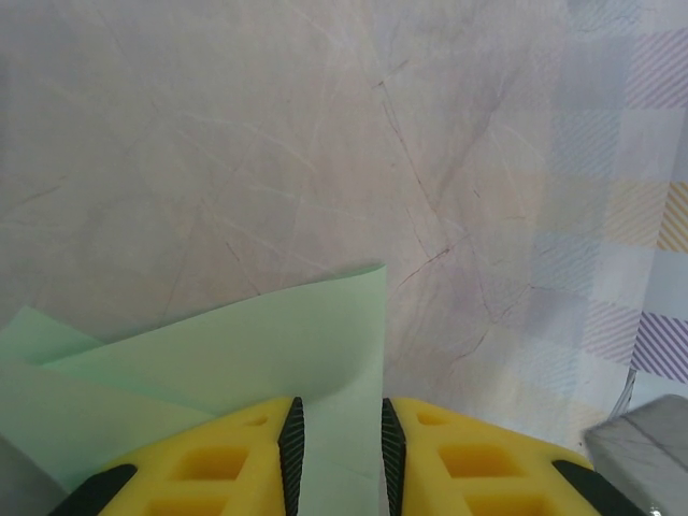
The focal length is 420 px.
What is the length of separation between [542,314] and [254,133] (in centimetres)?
19.6

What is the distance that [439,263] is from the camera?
0.132 meters

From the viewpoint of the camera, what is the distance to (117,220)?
0.062 m

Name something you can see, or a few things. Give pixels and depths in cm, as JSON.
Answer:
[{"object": "folded pale green paper", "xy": [269, 333], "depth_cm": 8.7}]

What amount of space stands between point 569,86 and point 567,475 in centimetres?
17.7

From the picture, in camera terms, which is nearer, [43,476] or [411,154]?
[43,476]

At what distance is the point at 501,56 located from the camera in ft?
0.441

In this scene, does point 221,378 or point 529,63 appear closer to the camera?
point 221,378

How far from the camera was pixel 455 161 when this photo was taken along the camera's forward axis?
0.416 ft

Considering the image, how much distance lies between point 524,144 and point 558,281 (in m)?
0.101

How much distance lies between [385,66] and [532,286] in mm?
144

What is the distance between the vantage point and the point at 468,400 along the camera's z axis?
17.1 cm

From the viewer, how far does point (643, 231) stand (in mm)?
402

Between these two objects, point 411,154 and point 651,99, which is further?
point 651,99

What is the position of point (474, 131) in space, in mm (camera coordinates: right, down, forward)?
(43, -40, 131)

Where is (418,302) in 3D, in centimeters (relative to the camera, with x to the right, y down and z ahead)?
(2.4, 1.3, 12.7)

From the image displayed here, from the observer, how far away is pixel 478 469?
71 millimetres

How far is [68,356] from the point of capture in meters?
0.060
